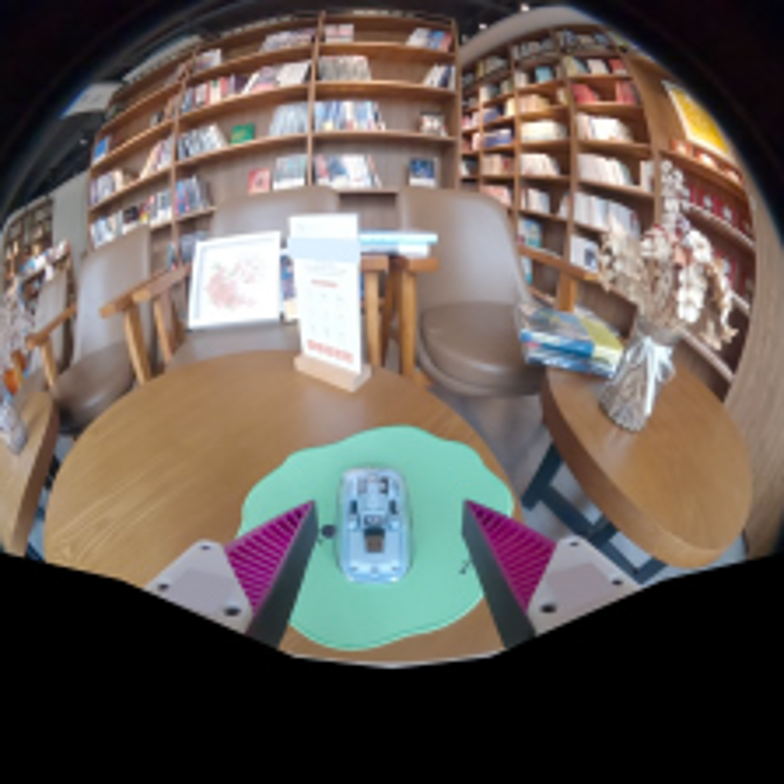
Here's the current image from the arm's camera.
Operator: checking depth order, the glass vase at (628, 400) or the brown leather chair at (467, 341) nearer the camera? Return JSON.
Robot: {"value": "glass vase"}
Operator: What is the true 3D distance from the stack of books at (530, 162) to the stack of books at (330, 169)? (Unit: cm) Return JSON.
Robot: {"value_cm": 188.5}
